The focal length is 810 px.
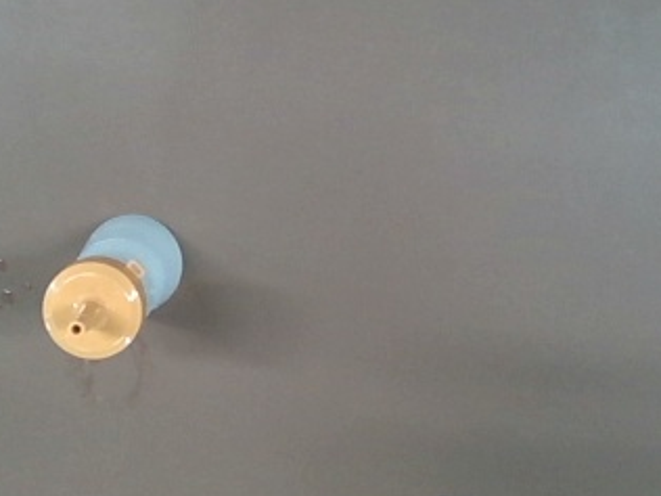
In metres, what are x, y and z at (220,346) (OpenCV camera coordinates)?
(-0.082, 0.072, 0.593)

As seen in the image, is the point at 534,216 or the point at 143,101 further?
the point at 534,216

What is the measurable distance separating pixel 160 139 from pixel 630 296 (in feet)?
1.185

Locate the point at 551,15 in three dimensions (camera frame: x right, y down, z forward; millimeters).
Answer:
(154, -164, 579)

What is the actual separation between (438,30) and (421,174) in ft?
0.335

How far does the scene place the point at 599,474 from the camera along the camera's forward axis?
2.076 feet

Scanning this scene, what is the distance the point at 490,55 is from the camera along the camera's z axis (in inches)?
22.81

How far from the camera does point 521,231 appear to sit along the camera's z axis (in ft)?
1.970

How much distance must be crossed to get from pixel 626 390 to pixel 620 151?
177 millimetres

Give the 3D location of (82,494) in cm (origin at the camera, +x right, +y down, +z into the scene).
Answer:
(-18.7, 18.6, 60.1)

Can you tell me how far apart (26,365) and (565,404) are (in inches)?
15.80

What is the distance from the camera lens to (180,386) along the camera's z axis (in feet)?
1.951

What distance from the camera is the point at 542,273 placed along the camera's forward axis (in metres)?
0.606

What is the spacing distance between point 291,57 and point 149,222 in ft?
0.506

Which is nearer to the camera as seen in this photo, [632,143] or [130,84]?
[130,84]

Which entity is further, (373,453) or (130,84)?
(373,453)

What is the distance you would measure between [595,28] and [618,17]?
1.8 cm

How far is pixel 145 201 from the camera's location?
57.2cm

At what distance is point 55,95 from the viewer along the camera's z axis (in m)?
0.555

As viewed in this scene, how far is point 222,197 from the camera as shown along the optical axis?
0.577 m

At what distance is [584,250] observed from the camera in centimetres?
60.7
